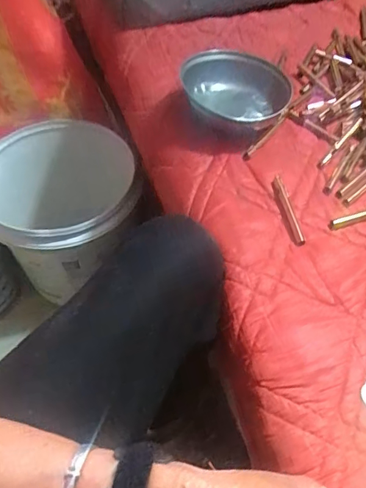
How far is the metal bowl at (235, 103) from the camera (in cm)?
57.7
